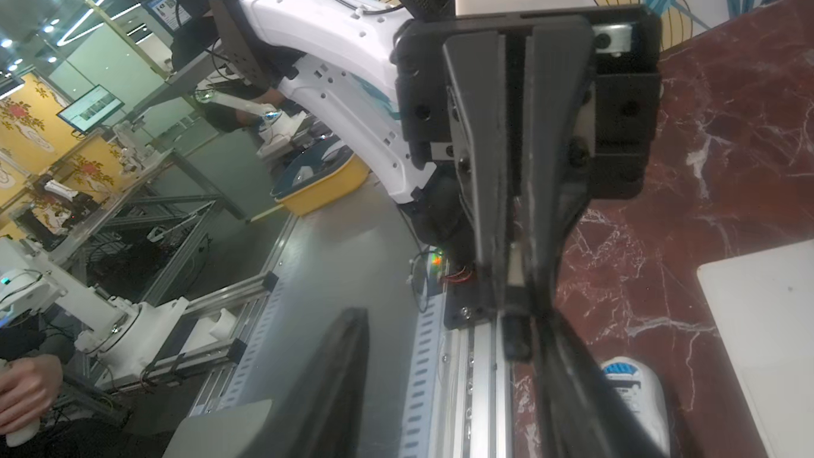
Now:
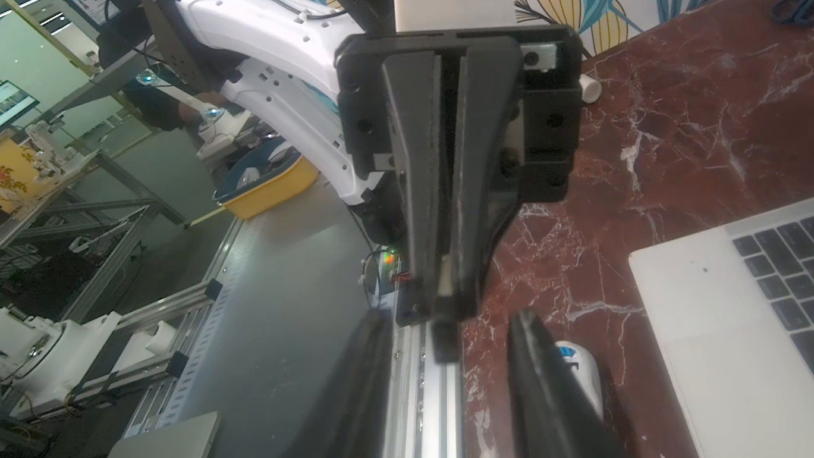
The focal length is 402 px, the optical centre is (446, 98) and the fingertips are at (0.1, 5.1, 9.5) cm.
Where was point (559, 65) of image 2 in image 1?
[634, 48]
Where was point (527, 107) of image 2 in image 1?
[598, 93]
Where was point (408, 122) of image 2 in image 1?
[472, 103]
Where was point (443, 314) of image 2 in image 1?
[514, 305]
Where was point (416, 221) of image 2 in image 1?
[482, 205]
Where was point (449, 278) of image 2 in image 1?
[520, 267]
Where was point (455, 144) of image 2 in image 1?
[522, 127]
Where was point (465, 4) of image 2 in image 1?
out of view
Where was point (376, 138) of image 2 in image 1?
[434, 125]
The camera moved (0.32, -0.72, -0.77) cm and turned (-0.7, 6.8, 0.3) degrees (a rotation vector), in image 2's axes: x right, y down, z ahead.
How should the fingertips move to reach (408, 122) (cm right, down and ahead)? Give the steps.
In image 1: (472, 103)
Lens distortion: small
With the camera's turn undone = (472, 103) rotated by (0.7, -6.8, -0.3) degrees = (424, 98)
Parallax in y = 98 - 122 = -24 px
Pixels from centre = 98 - 98 = 0 px
Depth = (focal length · move down - pixels from centre · move ahead) / parallax = (402 · (-0.72) - 0 · (-0.77)) / (-24) = (-289.44 - 0) / (-24) = -289.44 / (-24) = 12.1 cm
Right of the camera = (x - centre x) · depth / focal length = (408 - 446) · 12.1 / 402 = -1.1 cm
Down from the camera = (y - centre y) · depth / focal length = (122 - 98) · 12.1 / 402 = 0.7 cm
From the fingertips = (right, down, depth) - fingertips = (-1.1, 0.7, 12.1) - (0.1, 5.1, 9.5) = (-1.2, -4.4, 2.6) cm
Between the fingers? no
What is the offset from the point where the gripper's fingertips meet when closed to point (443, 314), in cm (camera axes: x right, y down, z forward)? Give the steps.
In image 1: (514, 305)
Lens distortion: small, but non-square pixels can throw off triangulation
Estimated depth ≈ 8.9 cm
Right of the camera ≈ -0.1 cm
Down from the camera ≈ 4.5 cm
From the fingertips = (right, down, depth) - fingertips = (-0.1, 4.5, 8.9) - (0.1, 5.1, 9.5) = (-0.2, -0.6, -0.6) cm
Between the fingers? yes
